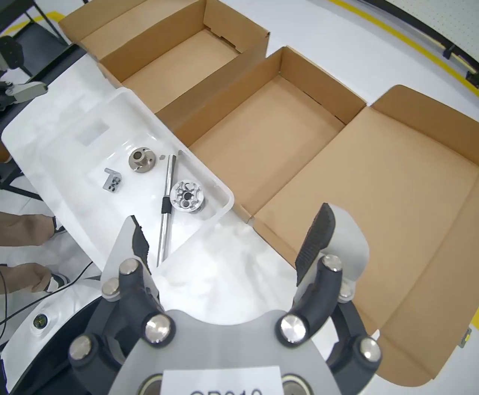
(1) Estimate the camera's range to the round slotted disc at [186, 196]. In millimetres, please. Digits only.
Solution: 343
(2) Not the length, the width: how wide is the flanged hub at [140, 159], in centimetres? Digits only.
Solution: 5.1
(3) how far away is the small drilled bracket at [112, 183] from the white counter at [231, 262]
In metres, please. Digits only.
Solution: 0.282
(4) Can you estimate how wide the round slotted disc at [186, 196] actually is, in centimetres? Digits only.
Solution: 6.6
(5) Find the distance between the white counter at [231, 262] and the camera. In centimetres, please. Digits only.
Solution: 33.5
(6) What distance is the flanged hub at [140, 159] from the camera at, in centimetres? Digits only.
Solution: 35.4
